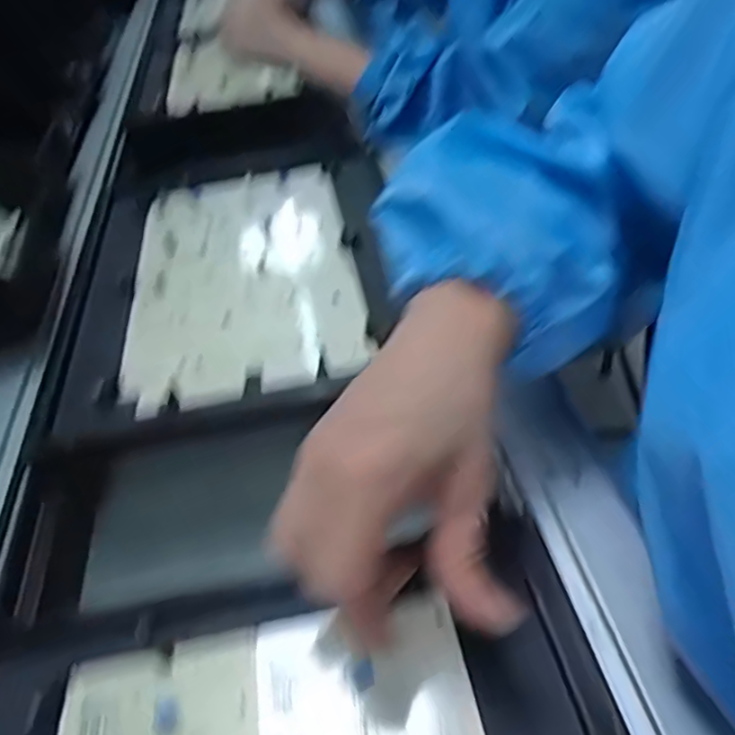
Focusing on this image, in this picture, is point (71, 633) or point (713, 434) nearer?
point (713, 434)

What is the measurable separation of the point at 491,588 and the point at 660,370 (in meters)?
0.101

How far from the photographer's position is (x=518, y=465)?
0.326 m

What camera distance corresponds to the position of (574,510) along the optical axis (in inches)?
12.19

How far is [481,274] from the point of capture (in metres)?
0.263

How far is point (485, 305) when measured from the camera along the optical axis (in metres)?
0.264

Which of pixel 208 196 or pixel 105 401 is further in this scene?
pixel 208 196

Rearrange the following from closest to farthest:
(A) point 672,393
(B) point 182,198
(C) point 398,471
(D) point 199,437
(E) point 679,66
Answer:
(A) point 672,393 < (C) point 398,471 < (E) point 679,66 < (D) point 199,437 < (B) point 182,198

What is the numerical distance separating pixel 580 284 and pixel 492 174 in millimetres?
71

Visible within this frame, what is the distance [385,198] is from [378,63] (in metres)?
0.375

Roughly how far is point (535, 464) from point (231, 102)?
631 millimetres

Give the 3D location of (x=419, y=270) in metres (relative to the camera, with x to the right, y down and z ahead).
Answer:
(0.024, -0.045, 0.292)

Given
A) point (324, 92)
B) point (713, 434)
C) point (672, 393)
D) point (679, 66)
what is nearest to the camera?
point (713, 434)

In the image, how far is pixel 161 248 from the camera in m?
0.526

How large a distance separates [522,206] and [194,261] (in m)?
0.320

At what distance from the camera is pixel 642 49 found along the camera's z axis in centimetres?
28.9

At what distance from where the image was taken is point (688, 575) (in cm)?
19.7

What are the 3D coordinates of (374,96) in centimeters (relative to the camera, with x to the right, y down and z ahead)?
(0.7, -26.2, 60.3)

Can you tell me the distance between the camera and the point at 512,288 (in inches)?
10.36

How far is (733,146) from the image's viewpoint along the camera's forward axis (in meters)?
0.191

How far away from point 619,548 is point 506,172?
0.613ft

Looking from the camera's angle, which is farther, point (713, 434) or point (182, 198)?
point (182, 198)

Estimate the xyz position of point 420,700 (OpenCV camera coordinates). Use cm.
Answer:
(2.2, 13.9, 26.0)
